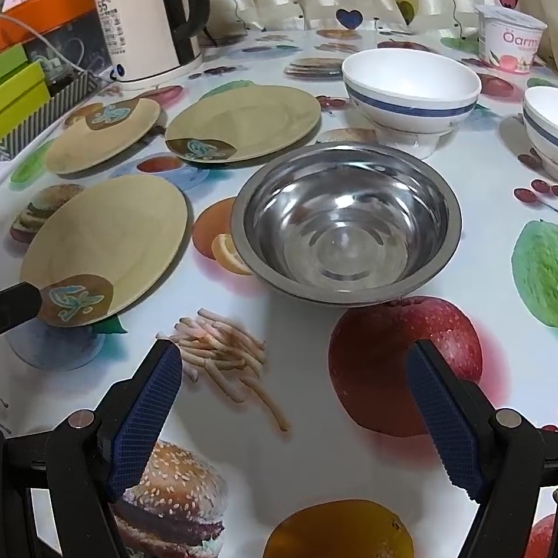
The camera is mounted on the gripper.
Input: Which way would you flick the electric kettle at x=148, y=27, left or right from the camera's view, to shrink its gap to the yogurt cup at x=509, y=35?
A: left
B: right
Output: B
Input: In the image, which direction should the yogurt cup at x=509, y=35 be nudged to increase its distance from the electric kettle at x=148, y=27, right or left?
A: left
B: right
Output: B
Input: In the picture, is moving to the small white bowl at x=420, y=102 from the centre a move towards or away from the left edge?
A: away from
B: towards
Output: A
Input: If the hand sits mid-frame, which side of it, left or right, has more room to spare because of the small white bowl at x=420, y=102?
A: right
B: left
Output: B
